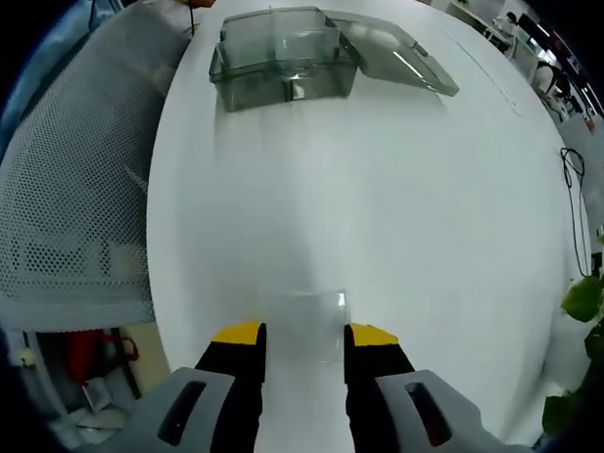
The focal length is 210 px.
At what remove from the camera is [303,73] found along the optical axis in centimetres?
12.1

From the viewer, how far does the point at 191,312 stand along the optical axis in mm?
122

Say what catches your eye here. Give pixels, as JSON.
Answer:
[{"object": "box", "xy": [285, 54]}, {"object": "short clear divider", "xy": [302, 324]}, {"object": "grey mesh chair", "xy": [69, 189]}]

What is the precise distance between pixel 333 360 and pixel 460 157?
0.676 ft

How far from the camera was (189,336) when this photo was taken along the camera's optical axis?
0.12 meters

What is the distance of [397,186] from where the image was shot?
0.14 meters

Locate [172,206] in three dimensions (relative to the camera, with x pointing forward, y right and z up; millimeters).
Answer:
(138, -100, 16)

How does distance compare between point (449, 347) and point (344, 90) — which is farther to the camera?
point (344, 90)

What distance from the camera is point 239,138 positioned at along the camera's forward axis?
0.492ft

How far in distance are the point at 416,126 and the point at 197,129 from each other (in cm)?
19.8

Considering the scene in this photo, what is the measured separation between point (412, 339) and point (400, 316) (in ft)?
0.07

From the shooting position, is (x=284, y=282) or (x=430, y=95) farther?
(x=430, y=95)

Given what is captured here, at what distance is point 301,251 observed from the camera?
0.428ft

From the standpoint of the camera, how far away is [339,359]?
0.12 metres

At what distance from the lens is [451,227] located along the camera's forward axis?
0.13 m

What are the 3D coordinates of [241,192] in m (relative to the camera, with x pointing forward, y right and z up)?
(0.140, -0.042, 0.024)

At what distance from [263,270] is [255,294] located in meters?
0.02

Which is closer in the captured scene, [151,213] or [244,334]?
[244,334]
